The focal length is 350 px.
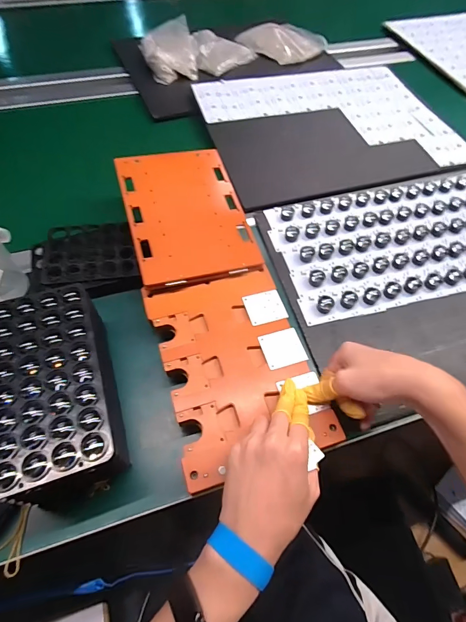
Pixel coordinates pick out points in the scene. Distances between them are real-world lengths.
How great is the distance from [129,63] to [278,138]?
0.41 metres

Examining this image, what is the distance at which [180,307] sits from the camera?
1.467ft

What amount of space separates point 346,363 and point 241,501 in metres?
0.17

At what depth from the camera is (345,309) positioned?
48.4 cm

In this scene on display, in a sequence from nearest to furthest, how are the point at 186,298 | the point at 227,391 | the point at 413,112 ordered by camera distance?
the point at 227,391 → the point at 186,298 → the point at 413,112

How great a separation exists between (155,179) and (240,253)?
0.18 m

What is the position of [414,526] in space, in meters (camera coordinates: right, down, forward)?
(0.421, 0.500, 0.820)

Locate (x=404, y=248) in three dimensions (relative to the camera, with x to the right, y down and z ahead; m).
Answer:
(0.265, -0.095, 0.543)

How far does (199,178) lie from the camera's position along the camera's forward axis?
1.754 feet

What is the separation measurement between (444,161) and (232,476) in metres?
0.67

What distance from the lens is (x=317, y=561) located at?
44.0 centimetres

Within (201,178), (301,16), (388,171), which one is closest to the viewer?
(201,178)

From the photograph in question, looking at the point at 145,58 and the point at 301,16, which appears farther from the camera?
the point at 301,16

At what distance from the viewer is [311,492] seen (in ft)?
1.05

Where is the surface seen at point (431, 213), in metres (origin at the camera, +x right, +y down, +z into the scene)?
(0.328, -0.161, 0.584)

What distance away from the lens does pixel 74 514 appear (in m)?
0.35

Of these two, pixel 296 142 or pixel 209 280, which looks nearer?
pixel 209 280

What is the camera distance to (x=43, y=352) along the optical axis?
0.35 meters

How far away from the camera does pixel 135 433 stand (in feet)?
1.29

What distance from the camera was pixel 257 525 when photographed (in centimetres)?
28.7

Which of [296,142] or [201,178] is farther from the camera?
[296,142]

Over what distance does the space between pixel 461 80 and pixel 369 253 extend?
23.69 inches

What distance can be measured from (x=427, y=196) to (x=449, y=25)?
2.467 ft
